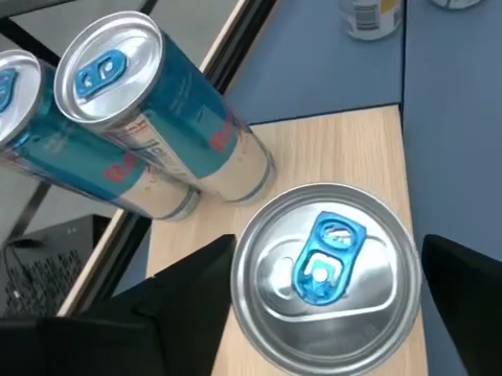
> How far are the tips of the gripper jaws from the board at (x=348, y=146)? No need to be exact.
About 0.14 meters.
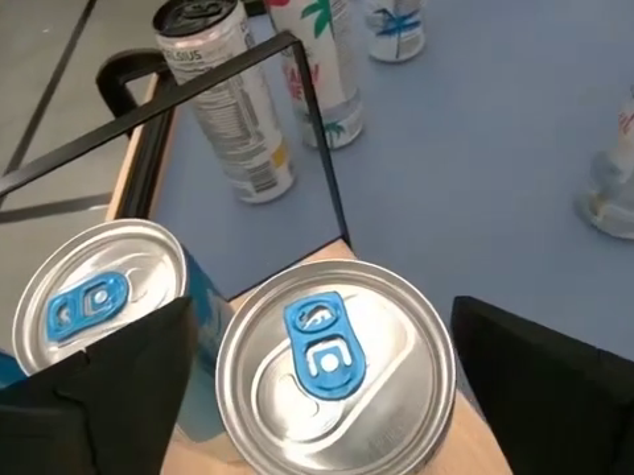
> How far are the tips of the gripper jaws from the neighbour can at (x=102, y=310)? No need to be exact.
About 0.06 meters.
